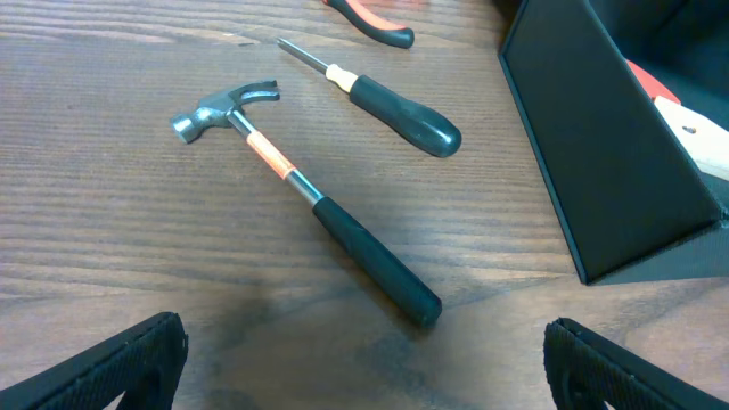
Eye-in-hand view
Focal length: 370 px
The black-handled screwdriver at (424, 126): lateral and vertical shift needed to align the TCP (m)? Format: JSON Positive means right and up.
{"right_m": 0.034, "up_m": 0.018}
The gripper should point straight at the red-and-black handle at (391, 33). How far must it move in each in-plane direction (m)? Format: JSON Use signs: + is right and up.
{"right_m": 0.017, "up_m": 0.067}
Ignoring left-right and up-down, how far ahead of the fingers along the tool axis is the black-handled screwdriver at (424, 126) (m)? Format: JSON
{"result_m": 0.145}
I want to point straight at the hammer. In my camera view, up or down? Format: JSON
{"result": "up"}
